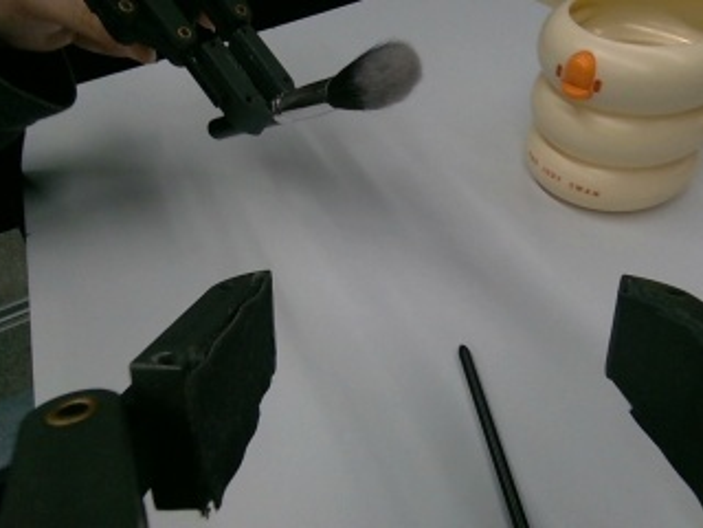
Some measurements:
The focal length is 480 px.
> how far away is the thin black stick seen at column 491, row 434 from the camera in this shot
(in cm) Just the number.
19.9
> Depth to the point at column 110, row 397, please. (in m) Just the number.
0.067
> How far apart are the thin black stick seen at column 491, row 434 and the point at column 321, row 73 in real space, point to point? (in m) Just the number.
0.354
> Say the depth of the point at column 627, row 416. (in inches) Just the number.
7.7
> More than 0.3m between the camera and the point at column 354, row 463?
No.
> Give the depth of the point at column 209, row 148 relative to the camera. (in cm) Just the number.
38.6
